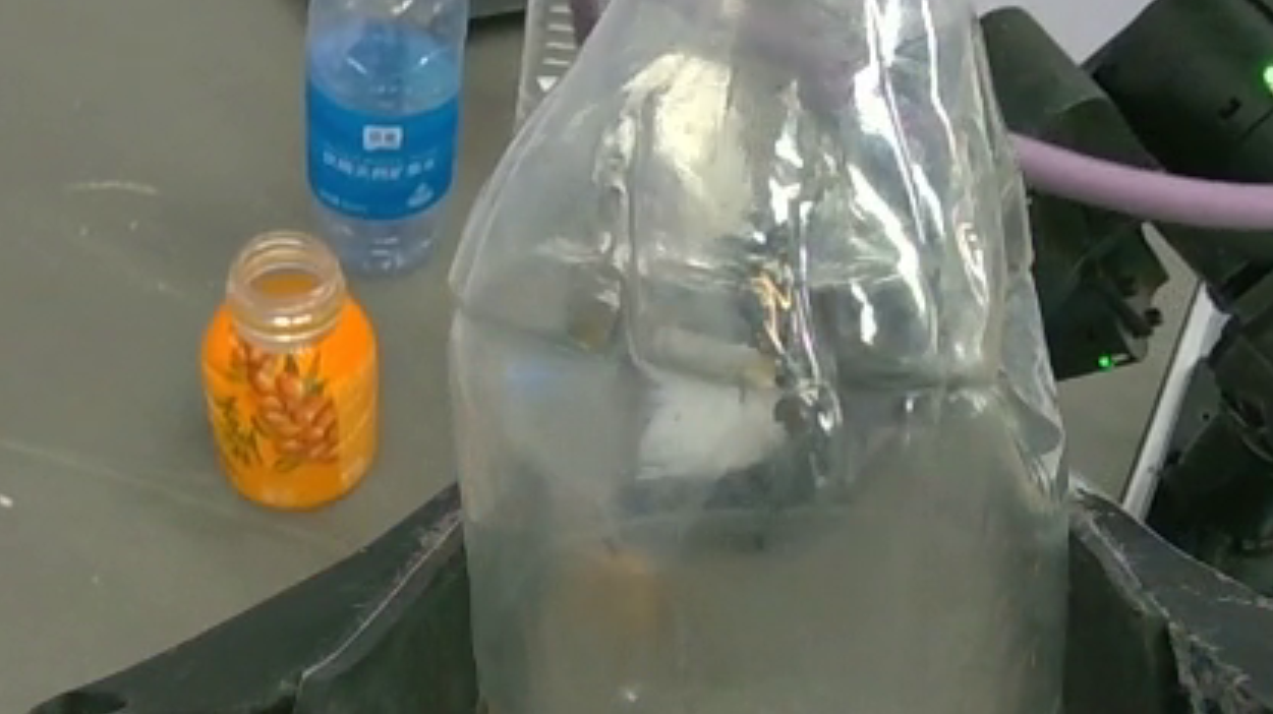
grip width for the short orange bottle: 0.06 m.
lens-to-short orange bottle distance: 0.43 m.
